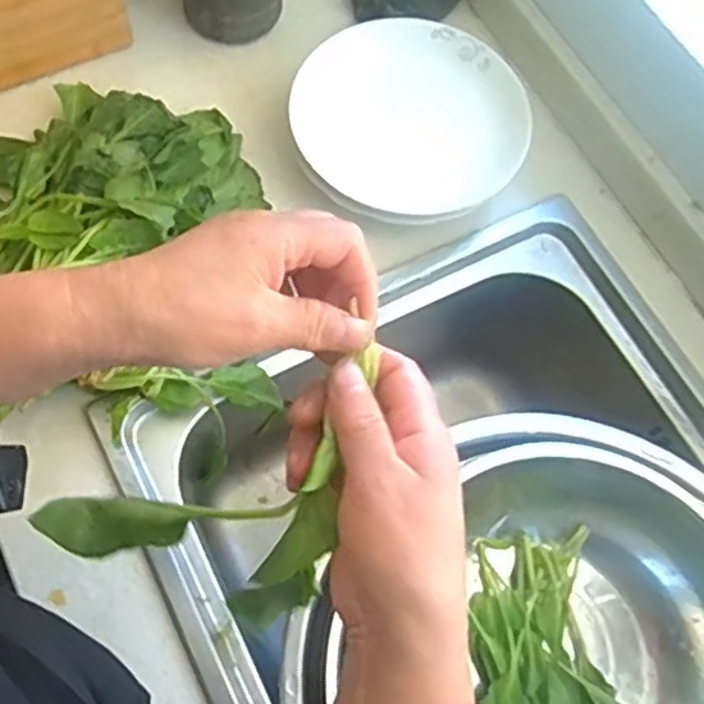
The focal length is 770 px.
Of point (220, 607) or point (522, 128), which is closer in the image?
point (220, 607)

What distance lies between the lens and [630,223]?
70.8cm

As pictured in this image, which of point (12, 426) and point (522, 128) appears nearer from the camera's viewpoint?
point (12, 426)

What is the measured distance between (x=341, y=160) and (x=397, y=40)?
0.443 feet

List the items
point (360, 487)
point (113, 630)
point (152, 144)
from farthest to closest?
point (152, 144) > point (113, 630) > point (360, 487)

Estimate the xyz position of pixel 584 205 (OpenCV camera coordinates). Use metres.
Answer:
(0.200, -0.129, 0.710)

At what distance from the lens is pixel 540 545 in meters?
0.646

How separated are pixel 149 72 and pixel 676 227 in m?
0.483

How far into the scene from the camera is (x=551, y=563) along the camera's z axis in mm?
639

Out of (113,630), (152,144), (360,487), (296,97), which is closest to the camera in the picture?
(360,487)

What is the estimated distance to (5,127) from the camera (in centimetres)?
65.6

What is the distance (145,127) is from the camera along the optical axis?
59.9cm

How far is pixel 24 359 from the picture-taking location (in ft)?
0.961

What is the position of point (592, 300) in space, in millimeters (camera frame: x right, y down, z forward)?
(201, -45, 692)

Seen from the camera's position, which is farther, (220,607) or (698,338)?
(698,338)

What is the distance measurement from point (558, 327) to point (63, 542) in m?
0.531

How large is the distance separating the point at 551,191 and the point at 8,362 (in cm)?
54.8

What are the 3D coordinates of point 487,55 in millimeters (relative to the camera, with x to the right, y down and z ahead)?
(115, -260, 696)

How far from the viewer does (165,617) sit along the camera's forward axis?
536mm

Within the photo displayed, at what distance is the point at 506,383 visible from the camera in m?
0.824

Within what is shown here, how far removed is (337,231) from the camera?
0.326 meters

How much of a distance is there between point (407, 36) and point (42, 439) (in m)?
0.467

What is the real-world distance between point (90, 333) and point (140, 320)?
2.0cm
